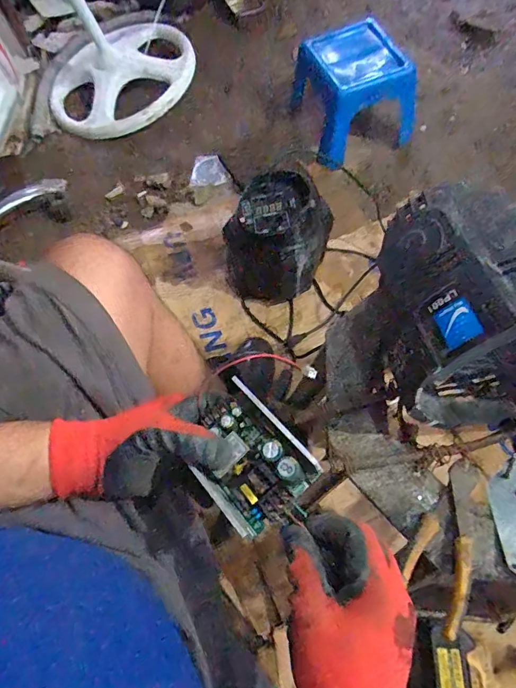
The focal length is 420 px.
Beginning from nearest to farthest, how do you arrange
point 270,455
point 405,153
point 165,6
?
point 270,455 → point 405,153 → point 165,6

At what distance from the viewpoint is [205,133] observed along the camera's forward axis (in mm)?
1267

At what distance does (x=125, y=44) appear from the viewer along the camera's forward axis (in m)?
1.394

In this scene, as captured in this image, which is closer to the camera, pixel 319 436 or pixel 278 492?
pixel 278 492

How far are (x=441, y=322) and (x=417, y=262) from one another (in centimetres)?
18.3

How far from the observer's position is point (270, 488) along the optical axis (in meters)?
0.339

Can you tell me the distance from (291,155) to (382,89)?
287 millimetres

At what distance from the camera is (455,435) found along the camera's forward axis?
0.489 meters

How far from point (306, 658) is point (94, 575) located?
0.183 metres

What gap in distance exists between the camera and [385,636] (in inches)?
10.17

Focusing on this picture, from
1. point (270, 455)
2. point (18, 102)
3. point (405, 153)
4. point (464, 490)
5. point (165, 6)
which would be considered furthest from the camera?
point (165, 6)

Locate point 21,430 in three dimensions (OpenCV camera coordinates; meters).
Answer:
(-0.193, 0.071, 0.343)

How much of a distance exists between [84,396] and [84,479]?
88 millimetres

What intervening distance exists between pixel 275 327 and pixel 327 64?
2.443ft

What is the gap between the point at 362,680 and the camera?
0.249 m

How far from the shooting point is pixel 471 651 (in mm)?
606

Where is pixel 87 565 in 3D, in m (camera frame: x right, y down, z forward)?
(-0.139, 0.181, 0.344)

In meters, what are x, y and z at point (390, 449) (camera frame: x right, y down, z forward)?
(0.152, 0.121, 0.483)

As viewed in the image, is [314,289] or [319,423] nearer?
[319,423]

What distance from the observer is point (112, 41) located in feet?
4.652

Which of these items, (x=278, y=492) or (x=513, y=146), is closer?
(x=278, y=492)

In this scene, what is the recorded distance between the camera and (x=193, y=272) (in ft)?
3.406

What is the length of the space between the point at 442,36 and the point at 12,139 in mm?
1444
